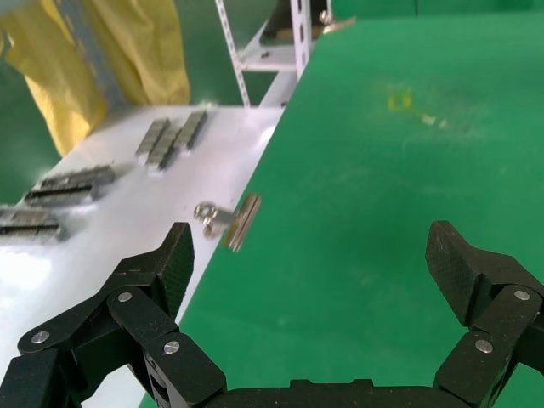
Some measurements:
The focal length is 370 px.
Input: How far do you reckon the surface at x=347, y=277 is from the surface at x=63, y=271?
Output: 405 millimeters
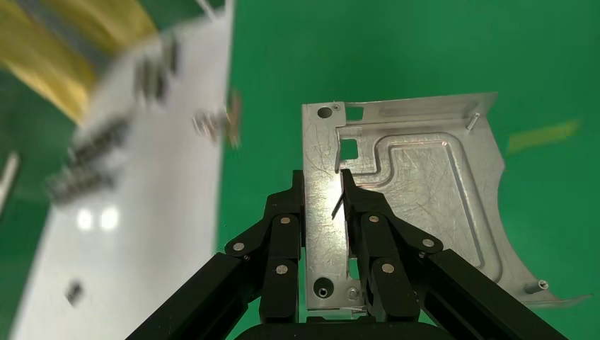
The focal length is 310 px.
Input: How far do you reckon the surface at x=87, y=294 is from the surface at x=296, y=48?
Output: 363 millimeters
